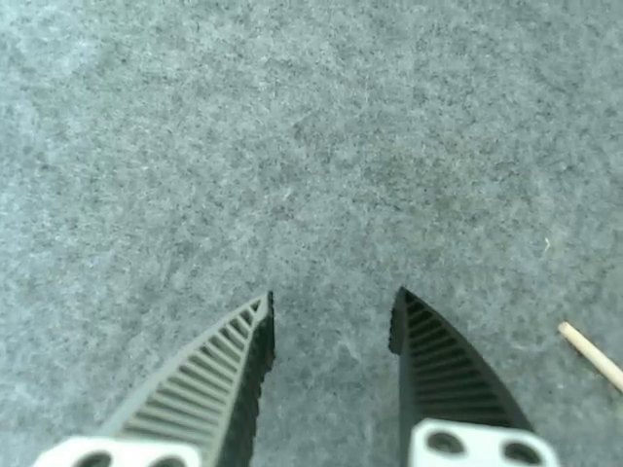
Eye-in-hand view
When you look at this photo, can you tell me which of the two, point 140,283 or point 586,175, is positioned farther away from the camera that took it?
point 586,175
Find the depth of point 271,143. Answer in m.
0.155 metres
How far back is point 443,194 relative to point 144,327, as seen by the camera, in m?
0.027 metres
Not the pixel distance, the real one: how far is point 16,149 from point 443,194, in m?
0.146 metres
Say the depth of point 131,152. Answer in m.
0.145 metres
I want to know how far point 586,175 is from point 140,283. Answer in m.
0.176 metres
